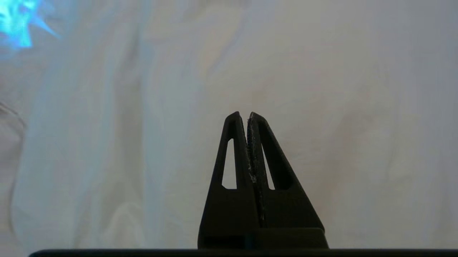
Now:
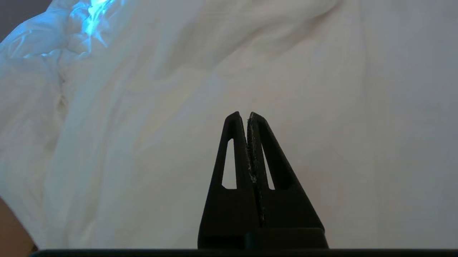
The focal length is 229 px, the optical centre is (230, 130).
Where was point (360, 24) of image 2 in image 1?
out of view
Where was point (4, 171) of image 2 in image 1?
out of view
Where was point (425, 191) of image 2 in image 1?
[443, 67]
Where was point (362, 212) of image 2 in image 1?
[402, 99]
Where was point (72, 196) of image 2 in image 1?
[69, 207]
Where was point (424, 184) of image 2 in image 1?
[440, 62]
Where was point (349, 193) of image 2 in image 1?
[386, 90]
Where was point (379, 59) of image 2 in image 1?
out of view
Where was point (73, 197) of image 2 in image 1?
[71, 207]
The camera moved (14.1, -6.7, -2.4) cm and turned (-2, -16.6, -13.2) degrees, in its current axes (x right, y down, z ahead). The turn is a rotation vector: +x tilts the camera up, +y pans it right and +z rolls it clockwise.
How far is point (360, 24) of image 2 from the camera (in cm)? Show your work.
Match in image 1: out of view, so can't triangulate
Estimated depth ≈ 28.8 cm
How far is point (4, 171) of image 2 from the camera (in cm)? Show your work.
Match in image 1: out of view, so can't triangulate
Estimated depth ≈ 56.2 cm
